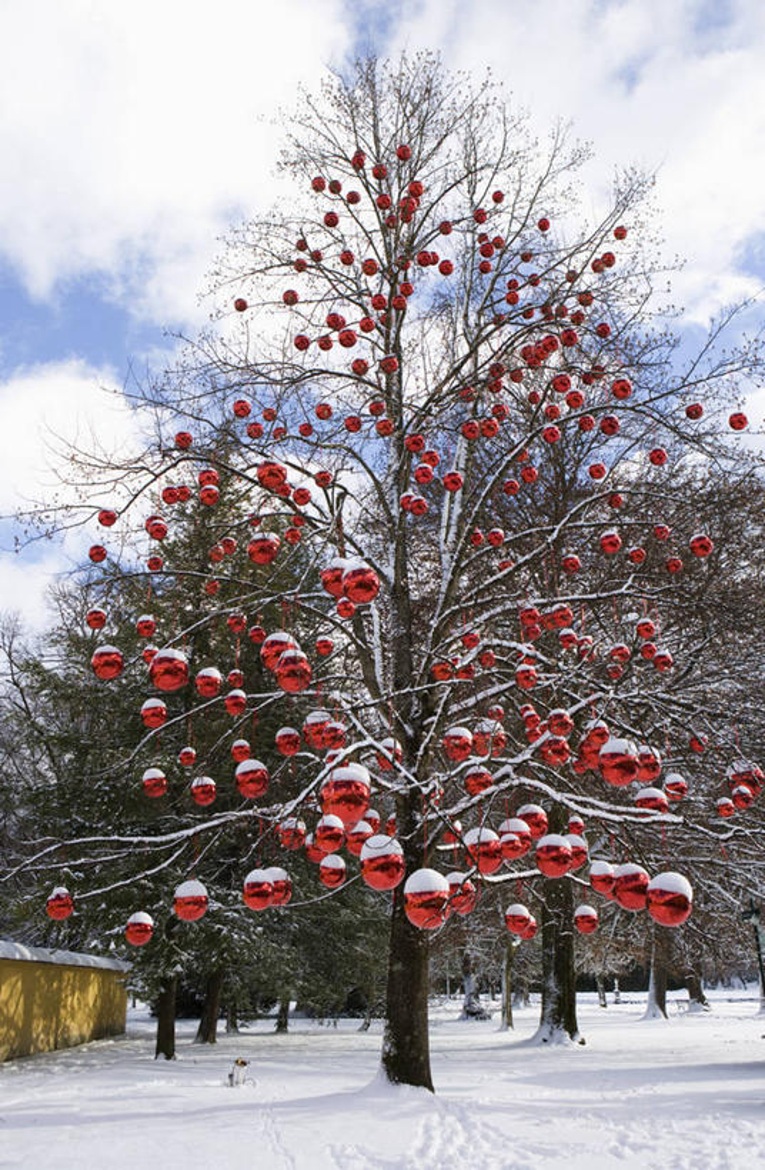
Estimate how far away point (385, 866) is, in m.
4.598
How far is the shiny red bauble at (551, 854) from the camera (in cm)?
517.6
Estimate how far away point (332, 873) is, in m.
5.469
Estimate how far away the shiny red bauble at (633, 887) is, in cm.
462.1
